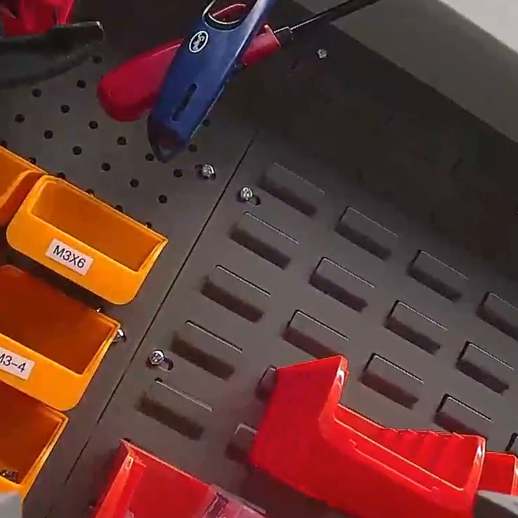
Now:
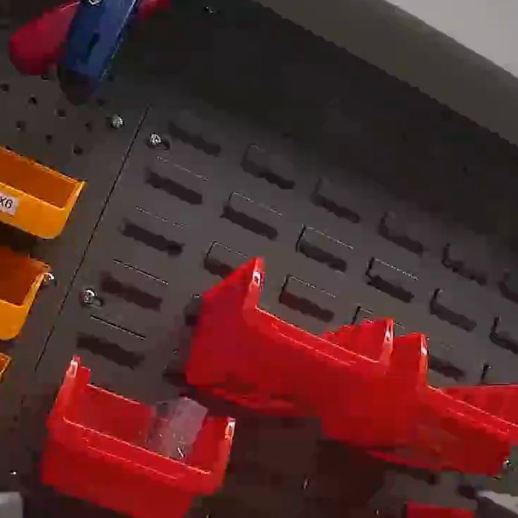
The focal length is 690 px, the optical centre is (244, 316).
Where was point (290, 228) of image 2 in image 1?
[381, 302]
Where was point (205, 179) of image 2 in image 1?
[295, 241]
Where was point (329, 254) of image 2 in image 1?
[420, 334]
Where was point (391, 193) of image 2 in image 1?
[496, 272]
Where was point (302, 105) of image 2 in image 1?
[409, 167]
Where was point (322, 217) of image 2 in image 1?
[417, 292]
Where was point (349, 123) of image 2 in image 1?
[457, 190]
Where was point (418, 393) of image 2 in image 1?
out of view
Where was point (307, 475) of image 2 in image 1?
out of view
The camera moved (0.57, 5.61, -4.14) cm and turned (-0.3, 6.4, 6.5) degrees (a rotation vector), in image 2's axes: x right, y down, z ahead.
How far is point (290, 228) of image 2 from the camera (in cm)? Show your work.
In image 1: (381, 302)
Lens distortion: small
Corrected for the turn = (381, 302) rotated by (0.3, -6.4, -6.5) degrees = (300, 288)
Shift in y = 288 − 228 = 60 px
Pixels from centre = 288 − 316 = -28 px
Depth = (focal length × move down − pixels from centre × move ahead) ÷ shift = (690 × 5.61 − (-28) × (-4.14)) ÷ 60 = (3870.9 − 115.92) ÷ 60 = 3754.98 ÷ 60 = 62.6 cm
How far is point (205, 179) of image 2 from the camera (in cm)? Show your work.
In image 1: (295, 241)
Lens distortion: small
Corrected for the turn = (295, 241) rotated by (0.3, -6.4, -6.5) degrees = (209, 237)
Shift in y = 237 − 179 = 58 px
Pixels from centre = 237 − 316 = -79 px
Depth = (focal length × move down − pixels from centre × move ahead) ÷ shift = (690 × 5.61 − (-79) × (-4.14)) ÷ 58 = (3870.9 − 327.06) ÷ 58 = 3543.84 ÷ 58 = 61.1 cm
